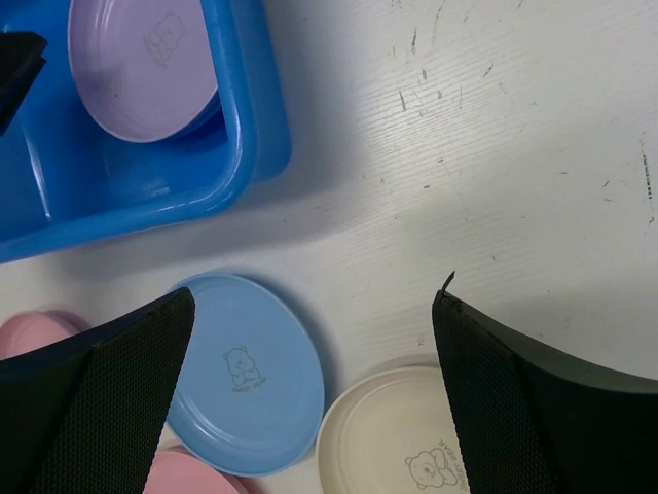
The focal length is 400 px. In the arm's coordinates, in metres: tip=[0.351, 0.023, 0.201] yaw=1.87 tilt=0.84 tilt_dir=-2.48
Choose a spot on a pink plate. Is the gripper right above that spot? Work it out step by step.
Pink plate: pixel (177, 472)
Spot straight below the gripper: (410, 249)
Error right in the picture: about -0.245 m
Error up in the picture: about -0.256 m
Picture right, in the arm's axes = (cos(yaw), sin(yaw)) = (cos(1.87), sin(1.87)) = (-0.295, 0.956)
Picture up, in the arm's axes = (-sin(yaw), cos(yaw)) = (-0.956, -0.295)
Move = error right * picture right + error up * picture up = -0.245 * (-0.295, 0.956) + (-0.256) * (-0.956, -0.295) = (0.317, -0.159) m
New position = tip + move = (0.351, 0.023) + (0.317, -0.159) = (0.668, -0.136) m
Length of the move = sqrt(0.317^2 + (-0.159)^2) = 0.355 m
Lined up (within 0.02 m)? 0.355 >= 0.02, so no
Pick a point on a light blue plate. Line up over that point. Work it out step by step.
Light blue plate: pixel (248, 403)
Spot straight below the gripper: (410, 249)
Error right in the picture: about -0.157 m
Error up in the picture: about -0.162 m
Picture right, in the arm's axes = (cos(yaw), sin(yaw)) = (cos(1.87), sin(1.87)) = (-0.295, 0.956)
Picture up, in the arm's axes = (-sin(yaw), cos(yaw)) = (-0.956, -0.295)
Move = error right * picture right + error up * picture up = -0.157 * (-0.295, 0.956) + (-0.162) * (-0.956, -0.295) = (0.201, -0.102) m
New position = tip + move = (0.351, 0.023) + (0.201, -0.102) = (0.552, -0.079) m
Length of the move = sqrt(0.201^2 + (-0.102)^2) = 0.225 m
Lined up already (within 0.02 m)? 0.225 >= 0.02, so no
